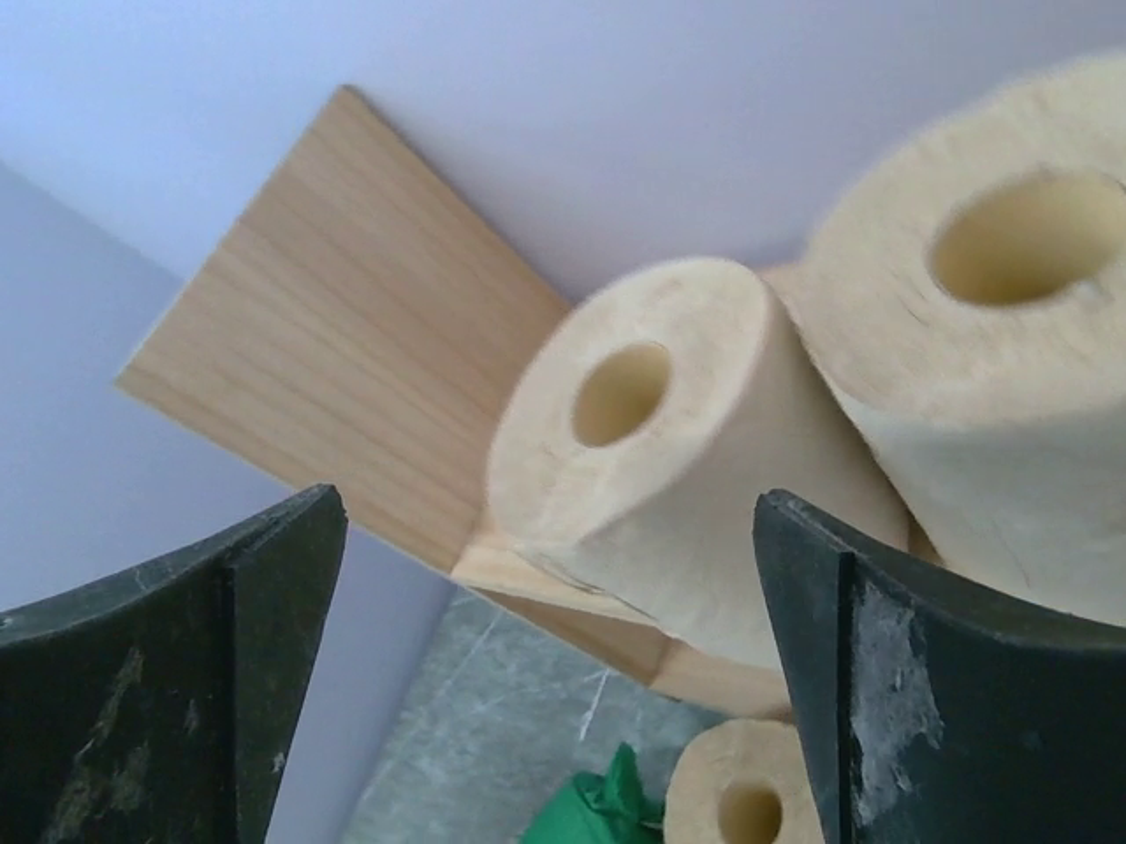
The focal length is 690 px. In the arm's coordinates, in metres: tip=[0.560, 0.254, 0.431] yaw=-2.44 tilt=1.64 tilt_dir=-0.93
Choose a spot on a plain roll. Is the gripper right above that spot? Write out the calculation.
Plain roll: at (741, 783)
Where the gripper would land: (660, 566)
Offset right in the image ≈ -0.132 m (as if seen from straight overhead; perspective puts the point's pixel right of the landing spot)
Offset up in the image ≈ 0.039 m (as if seen from straight overhead; perspective puts the point's pixel below the landing spot)
Image right, in the arm's axes = (cos(yaw), sin(yaw)) = (cos(-2.44), sin(-2.44)) = (-0.764, -0.645)
Image up, in the arm's axes = (-sin(yaw), cos(yaw)) = (0.645, -0.764)
Move = offset right * image right + offset up * image up = -0.132 * (-0.764, -0.645) + 0.039 * (0.645, -0.764) = (0.126, 0.055) m
Target = tip + move = (0.560, 0.254) + (0.126, 0.055) = (0.686, 0.309) m
Distance to move = sqrt(0.126^2 + 0.055^2) = 0.137 m
Lined up (within 0.02 m)? 0.137 >= 0.02, so no
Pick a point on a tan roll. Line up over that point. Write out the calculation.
Tan roll: at (674, 403)
Where the gripper would land: (660, 566)
Offset right in the image ≈ 0.011 m
Offset up in the image ≈ 0.050 m
Image right, in the arm's axes = (cos(yaw), sin(yaw)) = (cos(-2.44), sin(-2.44)) = (-0.764, -0.645)
Image up, in the arm's axes = (-sin(yaw), cos(yaw)) = (0.645, -0.764)
Move = offset right * image right + offset up * image up = 0.011 * (-0.764, -0.645) + 0.050 * (0.645, -0.764) = (0.024, -0.045) m
Target = tip + move = (0.560, 0.254) + (0.024, -0.045) = (0.584, 0.209) m
Distance to move = sqrt(0.024^2 + (-0.045)^2) = 0.051 m
Already lined up (within 0.02 m)? 0.051 >= 0.02, so no
